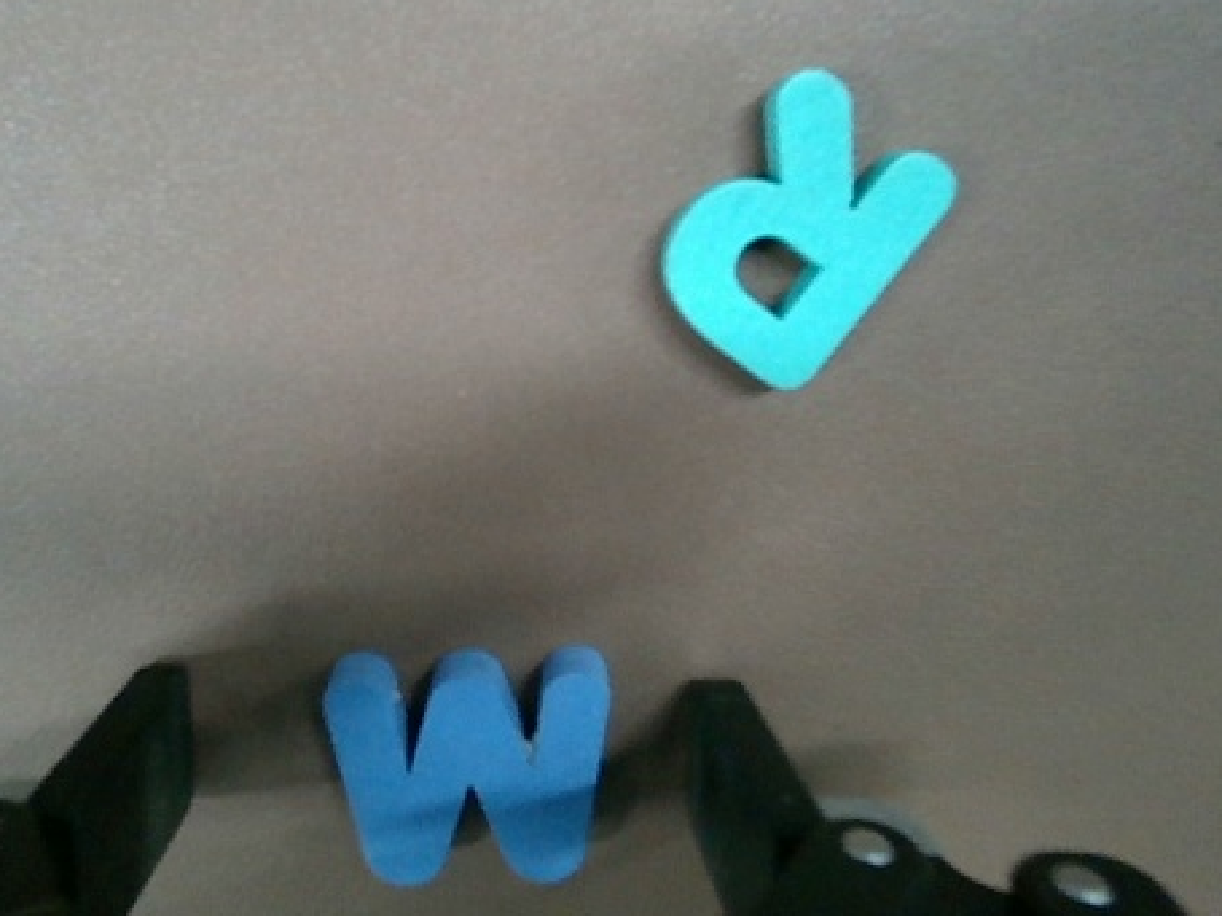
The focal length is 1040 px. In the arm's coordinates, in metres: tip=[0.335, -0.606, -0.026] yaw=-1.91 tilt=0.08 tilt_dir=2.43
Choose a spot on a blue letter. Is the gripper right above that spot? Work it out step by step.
Blue letter: pixel (533, 785)
Where the gripper would land: (442, 740)
Offset right in the picture ≈ 0.015 m
Offset up in the picture ≈ 0.006 m (measured parallel to the ground, though from here the point appears below the landing spot)
Picture right, in the arm's axes = (cos(yaw), sin(yaw)) = (cos(-1.91), sin(-1.91)) = (-0.333, -0.943)
Picture up, in the arm's axes = (-sin(yaw), cos(yaw)) = (0.943, -0.333)
Move = offset right * picture right + offset up * picture up = 0.015 * (-0.333, -0.943) + 0.006 * (0.943, -0.333) = (0.001, -0.016) m
Target = tip + move = (0.335, -0.606) + (0.001, -0.016) = (0.336, -0.622) m
Distance to move = sqrt(0.001^2 + (-0.016)^2) = 0.016 m
Lined up (within 0.02 m)? 0.016 < 0.02, so yes
